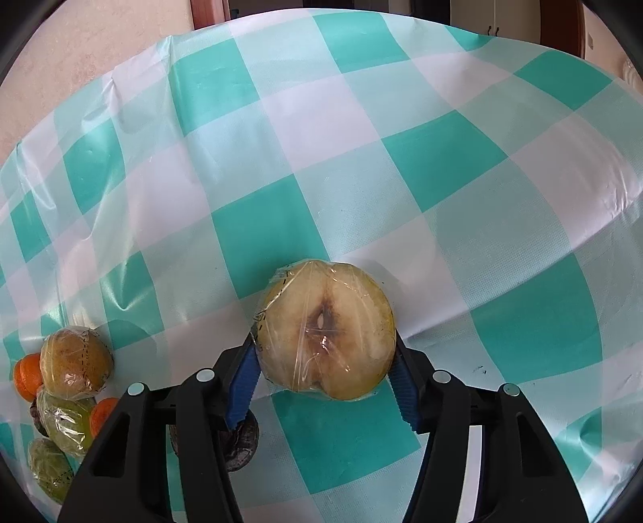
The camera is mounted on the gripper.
please estimate depth for the dark fruit at (240, 442)
I need it in cm. A rough figure will do. Answer: 8 cm
Point (131, 194) vs point (279, 299): is the first one farther from the camera? Answer: yep
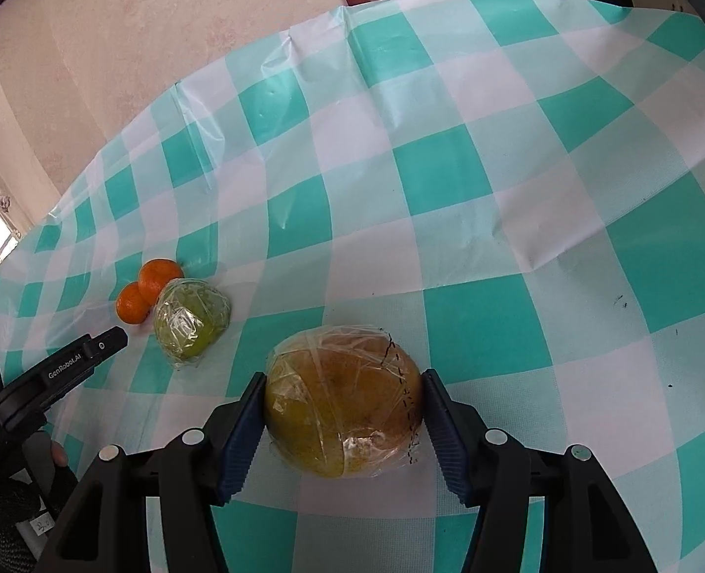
please estimate depth for the teal-and-white checked tablecloth at (515, 183)
I need it in cm. A rough figure will do. Answer: 16 cm
Point (366, 502) vs point (258, 83): is the first one farther from the camera? Answer: nope
